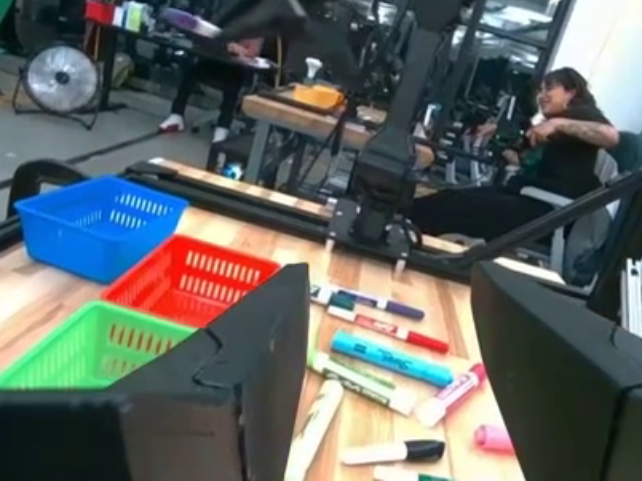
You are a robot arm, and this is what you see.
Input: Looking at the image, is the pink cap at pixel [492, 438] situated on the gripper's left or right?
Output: I'd say right.
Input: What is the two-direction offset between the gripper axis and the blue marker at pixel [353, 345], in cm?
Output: It's 0.6 cm to the left and 25.2 cm down in the gripper's frame.
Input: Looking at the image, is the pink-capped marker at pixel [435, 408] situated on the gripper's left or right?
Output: I'd say right.
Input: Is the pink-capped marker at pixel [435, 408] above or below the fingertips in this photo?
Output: The pink-capped marker at pixel [435, 408] appears below the fingertips in the photo.
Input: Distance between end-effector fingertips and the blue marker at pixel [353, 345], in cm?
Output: approx 41.5 cm
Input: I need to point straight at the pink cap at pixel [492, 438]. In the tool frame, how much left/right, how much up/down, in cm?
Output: Aligning the claw with the pink cap at pixel [492, 438] in the gripper's frame takes 11.1 cm to the right and 28.3 cm down.
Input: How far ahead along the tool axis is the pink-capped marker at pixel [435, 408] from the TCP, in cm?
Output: Roughly 26.3 cm ahead of the tips.
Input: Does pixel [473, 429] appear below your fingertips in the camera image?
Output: Yes.
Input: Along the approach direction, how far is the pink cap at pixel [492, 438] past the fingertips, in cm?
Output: Looks like 24.3 cm.
